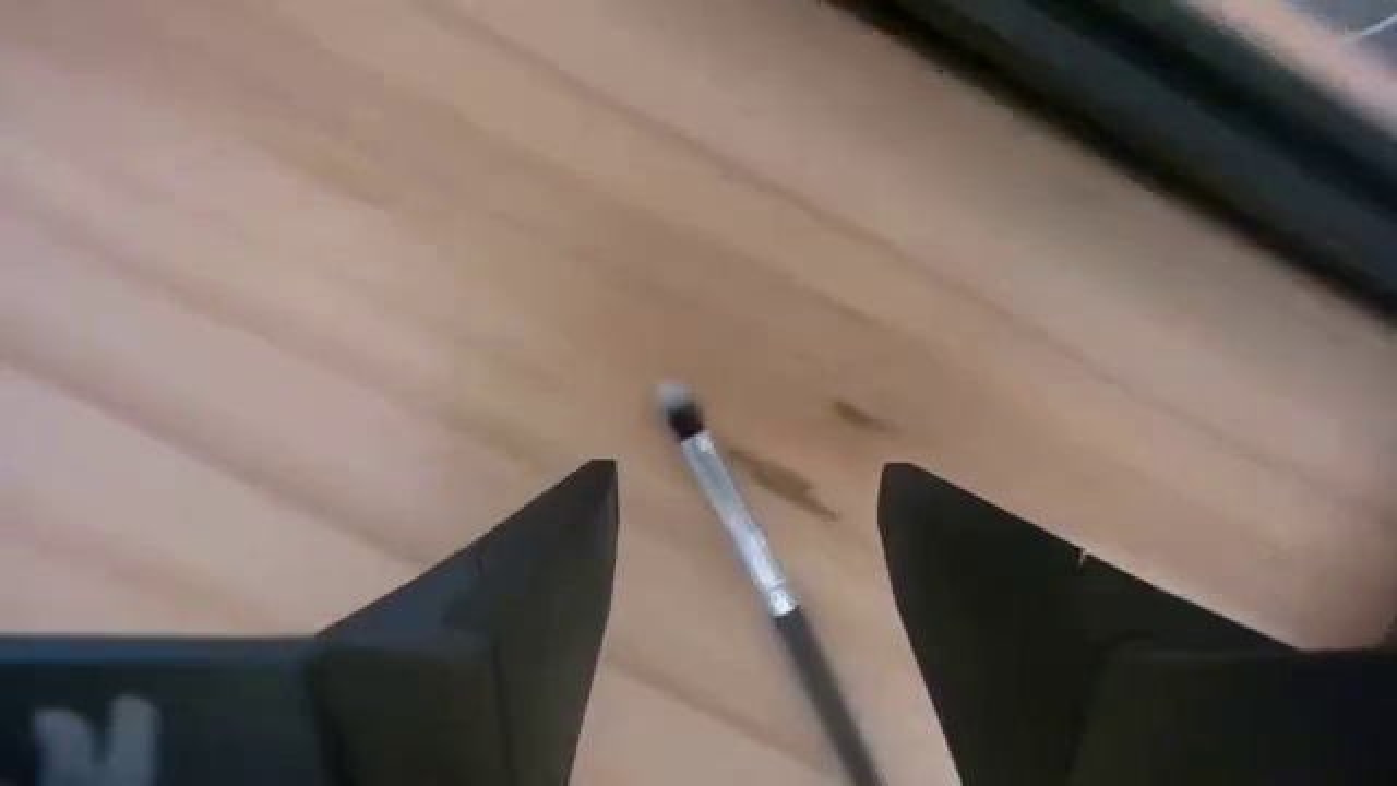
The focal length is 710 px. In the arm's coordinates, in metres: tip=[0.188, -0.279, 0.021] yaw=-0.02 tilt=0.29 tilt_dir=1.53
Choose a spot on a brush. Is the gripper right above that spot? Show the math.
Brush: at (738, 525)
Going straight down, the gripper lands at: (745, 478)
Offset right in the picture ≈ -0.002 m
Offset up in the picture ≈ -0.010 m
Picture right, in the arm's axes = (cos(yaw), sin(yaw)) = (cos(-0.02), sin(-0.02)) = (1.000, -0.020)
Picture up, in the arm's axes = (-sin(yaw), cos(yaw)) = (0.020, 1.000)
Move = offset right · picture right + offset up · picture up = -0.002 · (1.000, -0.020) + (-0.010) · (0.020, 1.000) = (-0.002, -0.010) m
Target = tip + move = (0.188, -0.279) + (-0.002, -0.010) = (0.186, -0.289) m
Distance to move = √((-0.002)² + (-0.010)²) = 0.010 m
Lined up (within 0.02 m)? 0.010 < 0.02, so yes
